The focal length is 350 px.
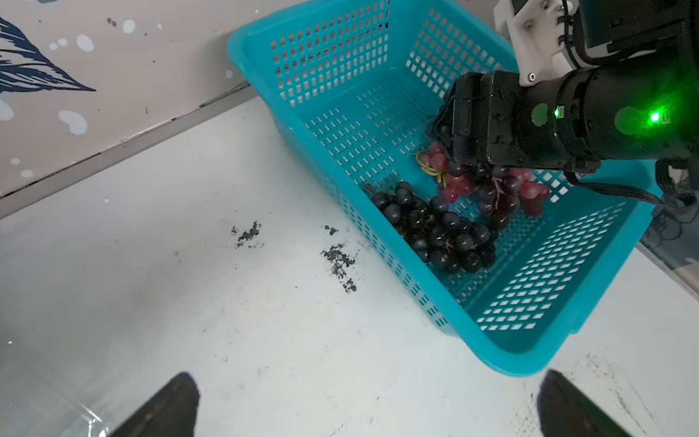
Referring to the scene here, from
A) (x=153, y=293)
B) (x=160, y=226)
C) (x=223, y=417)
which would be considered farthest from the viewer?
(x=160, y=226)

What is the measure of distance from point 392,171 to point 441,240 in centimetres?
10.6

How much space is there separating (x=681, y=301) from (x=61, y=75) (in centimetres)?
65.7

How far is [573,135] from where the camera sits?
210mm

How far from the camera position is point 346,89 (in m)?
0.437

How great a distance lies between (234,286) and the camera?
322mm

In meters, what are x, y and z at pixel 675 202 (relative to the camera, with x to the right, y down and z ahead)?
(0.380, -0.017, 0.386)

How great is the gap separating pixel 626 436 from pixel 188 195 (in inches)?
14.25

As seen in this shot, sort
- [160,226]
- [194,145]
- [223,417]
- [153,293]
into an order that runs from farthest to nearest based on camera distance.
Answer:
[194,145], [160,226], [153,293], [223,417]

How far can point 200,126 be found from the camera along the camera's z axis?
0.393 m

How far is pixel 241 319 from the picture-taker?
311 mm

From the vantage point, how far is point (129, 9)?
31.5 centimetres

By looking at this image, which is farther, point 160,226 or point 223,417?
point 160,226

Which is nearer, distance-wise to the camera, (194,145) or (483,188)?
(483,188)

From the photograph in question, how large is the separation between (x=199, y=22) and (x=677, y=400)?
0.586 m

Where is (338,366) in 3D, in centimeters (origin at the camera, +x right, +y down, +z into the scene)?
(-0.8, 11.5, 30.4)

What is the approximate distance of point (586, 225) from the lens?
32.2cm

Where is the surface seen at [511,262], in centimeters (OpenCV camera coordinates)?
(17.0, 4.1, 36.2)

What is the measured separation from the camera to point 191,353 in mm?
295

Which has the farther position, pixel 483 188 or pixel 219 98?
pixel 219 98

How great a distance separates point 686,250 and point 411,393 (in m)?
0.389

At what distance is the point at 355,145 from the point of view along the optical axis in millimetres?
404

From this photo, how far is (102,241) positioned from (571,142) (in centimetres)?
38.3
